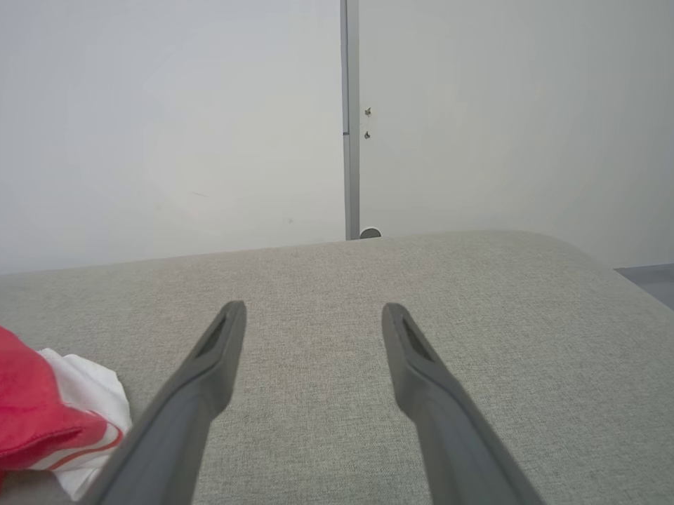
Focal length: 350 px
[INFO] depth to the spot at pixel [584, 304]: 0.308 metres
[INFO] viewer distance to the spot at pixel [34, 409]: 0.141 metres
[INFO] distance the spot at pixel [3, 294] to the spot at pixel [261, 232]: 0.361 metres
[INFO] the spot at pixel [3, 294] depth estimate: 0.341 metres
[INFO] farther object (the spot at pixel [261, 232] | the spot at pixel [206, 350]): the spot at pixel [261, 232]
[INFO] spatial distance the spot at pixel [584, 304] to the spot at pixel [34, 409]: 0.381 metres
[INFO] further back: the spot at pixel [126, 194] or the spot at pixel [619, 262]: the spot at pixel [619, 262]
